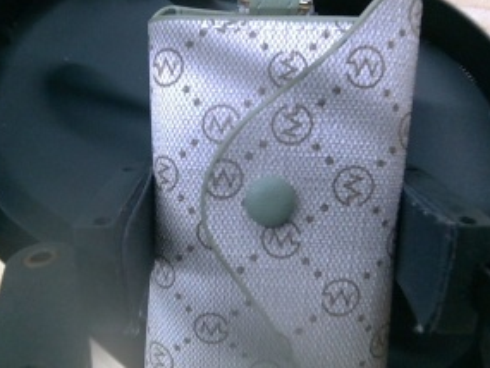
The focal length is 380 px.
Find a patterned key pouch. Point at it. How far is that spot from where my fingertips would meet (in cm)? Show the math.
Where the fingertips would meet: at (261, 183), depth ~ 11.2 cm
Patterned key pouch: at (281, 88), depth ~ 7.6 cm
Ahead = object depth - fingertip depth = 7.6 - 11.2 = -3.6 cm
Right of the fingertips ~ 0.1 cm
Down from the fingertips ~ -2.1 cm
Straight-line distance = sqrt(ahead**2 + right**2 + down**2) = sqrt((-3.6)**2 + 0.1**2 + (-2.1)**2) = 4.2 cm
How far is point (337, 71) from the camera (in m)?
0.074
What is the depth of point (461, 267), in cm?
6.8
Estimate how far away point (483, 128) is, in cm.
11.5
